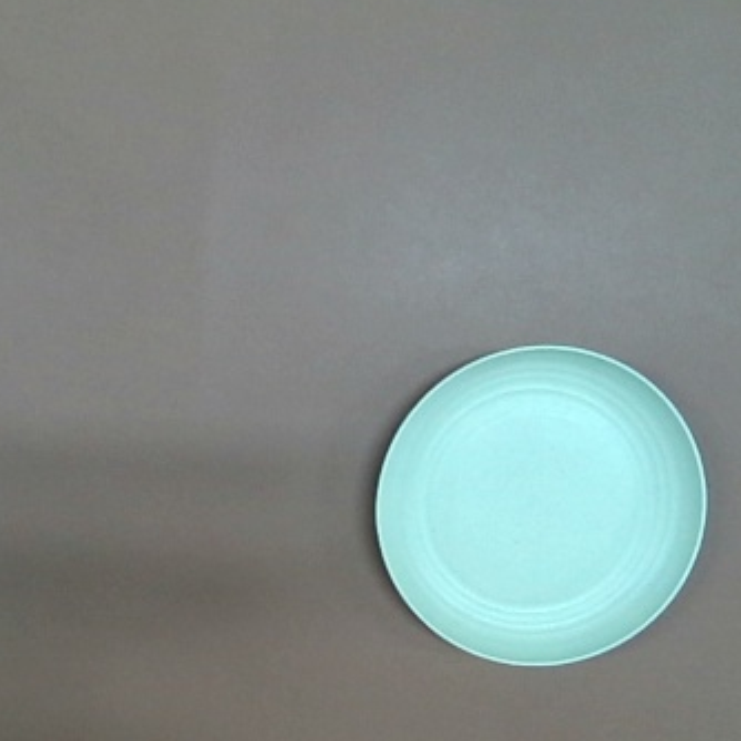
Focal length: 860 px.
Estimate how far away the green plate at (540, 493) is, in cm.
59.8
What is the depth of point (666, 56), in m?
0.565
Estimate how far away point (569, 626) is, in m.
0.615
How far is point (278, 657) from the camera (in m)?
0.641
